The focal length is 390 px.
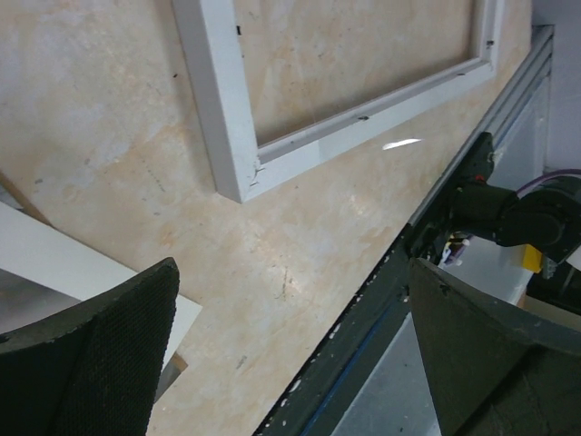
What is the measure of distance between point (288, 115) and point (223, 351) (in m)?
0.176

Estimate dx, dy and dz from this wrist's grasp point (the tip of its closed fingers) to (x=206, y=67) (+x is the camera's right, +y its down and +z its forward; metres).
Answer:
(-0.043, -0.094, 0.045)

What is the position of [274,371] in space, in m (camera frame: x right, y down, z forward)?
(-0.014, 0.134, 0.341)

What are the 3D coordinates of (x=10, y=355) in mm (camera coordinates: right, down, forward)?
(-44, 22, 61)

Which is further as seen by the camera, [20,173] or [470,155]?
[470,155]

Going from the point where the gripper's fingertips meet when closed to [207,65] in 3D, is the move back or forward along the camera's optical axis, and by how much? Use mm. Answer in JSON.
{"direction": "forward", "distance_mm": 44}

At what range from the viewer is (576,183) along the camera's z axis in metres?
0.396

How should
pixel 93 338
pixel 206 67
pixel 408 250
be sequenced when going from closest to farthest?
pixel 93 338 → pixel 206 67 → pixel 408 250

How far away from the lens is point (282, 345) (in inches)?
13.31

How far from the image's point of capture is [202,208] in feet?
0.787

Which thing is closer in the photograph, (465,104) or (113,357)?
(113,357)

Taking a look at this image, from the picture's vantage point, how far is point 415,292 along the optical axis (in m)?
0.138

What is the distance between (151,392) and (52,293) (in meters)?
0.104

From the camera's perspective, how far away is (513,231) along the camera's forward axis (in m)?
0.404

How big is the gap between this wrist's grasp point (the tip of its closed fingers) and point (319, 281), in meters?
0.203

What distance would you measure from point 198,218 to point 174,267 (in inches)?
3.81

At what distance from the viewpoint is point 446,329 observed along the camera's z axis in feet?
0.363

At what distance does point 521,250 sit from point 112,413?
0.867 meters

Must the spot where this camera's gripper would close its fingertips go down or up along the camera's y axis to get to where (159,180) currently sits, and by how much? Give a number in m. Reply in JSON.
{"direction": "up", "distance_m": 0.040}

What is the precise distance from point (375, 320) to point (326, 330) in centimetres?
8.3

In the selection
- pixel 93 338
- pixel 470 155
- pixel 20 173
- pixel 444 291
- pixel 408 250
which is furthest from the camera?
pixel 470 155

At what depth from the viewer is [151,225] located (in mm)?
219

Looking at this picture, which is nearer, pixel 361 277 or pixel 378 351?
pixel 361 277

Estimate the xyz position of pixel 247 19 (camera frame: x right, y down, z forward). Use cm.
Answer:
(-2.5, -11.4, 22.3)

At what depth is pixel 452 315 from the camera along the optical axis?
106 millimetres

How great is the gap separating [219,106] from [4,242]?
0.116 metres

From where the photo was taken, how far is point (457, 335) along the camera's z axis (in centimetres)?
10.3
